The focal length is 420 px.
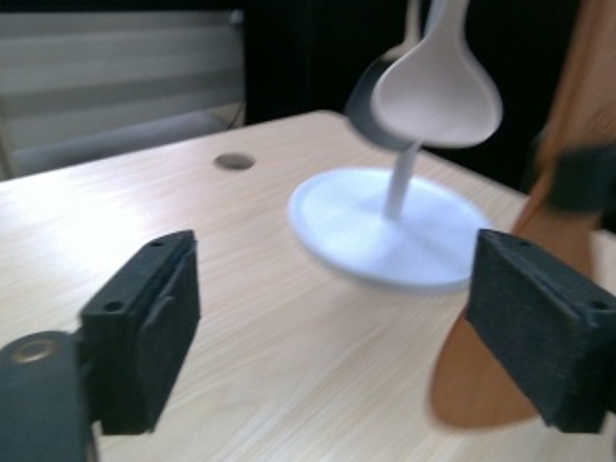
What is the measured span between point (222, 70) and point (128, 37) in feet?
1.421

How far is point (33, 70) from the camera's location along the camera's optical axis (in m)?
1.239

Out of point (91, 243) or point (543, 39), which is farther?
point (543, 39)

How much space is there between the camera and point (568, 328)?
62 mm

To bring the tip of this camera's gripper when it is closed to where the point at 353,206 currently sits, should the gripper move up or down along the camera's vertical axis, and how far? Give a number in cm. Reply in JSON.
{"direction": "up", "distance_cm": 3.3}

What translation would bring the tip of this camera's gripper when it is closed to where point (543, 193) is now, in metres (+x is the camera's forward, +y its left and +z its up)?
(0.028, -0.073, 0.020)

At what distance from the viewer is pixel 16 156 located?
51.81 inches

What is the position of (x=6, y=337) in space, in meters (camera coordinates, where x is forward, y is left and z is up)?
(0.269, 0.200, -0.071)

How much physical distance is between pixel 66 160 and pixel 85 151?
0.083 metres

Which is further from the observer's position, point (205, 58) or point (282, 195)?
point (205, 58)

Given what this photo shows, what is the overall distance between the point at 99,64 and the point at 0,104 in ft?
1.066

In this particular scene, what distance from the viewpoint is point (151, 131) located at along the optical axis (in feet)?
5.340

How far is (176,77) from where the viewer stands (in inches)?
63.13

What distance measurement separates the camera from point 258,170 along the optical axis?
1.660ft

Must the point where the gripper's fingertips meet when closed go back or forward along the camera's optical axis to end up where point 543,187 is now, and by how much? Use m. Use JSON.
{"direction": "forward", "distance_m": 0.027}

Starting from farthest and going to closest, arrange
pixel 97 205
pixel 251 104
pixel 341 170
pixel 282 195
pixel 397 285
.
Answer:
1. pixel 251 104
2. pixel 341 170
3. pixel 282 195
4. pixel 97 205
5. pixel 397 285

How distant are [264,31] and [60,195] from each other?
1.003m

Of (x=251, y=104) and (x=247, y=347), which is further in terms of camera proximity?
(x=251, y=104)

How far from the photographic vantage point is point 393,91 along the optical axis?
297 mm

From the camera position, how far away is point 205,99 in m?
1.752

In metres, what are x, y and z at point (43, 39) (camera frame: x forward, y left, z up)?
(1.218, 0.793, 0.574)

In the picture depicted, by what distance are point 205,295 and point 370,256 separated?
0.477ft

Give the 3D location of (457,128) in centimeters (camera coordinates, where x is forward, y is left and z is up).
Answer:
(29.9, -10.6, 7.3)

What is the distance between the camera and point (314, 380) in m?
0.273

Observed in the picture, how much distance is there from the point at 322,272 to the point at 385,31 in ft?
3.421

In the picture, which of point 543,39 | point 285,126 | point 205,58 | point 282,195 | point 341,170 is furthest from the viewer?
point 205,58

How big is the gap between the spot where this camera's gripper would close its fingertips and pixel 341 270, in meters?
0.248
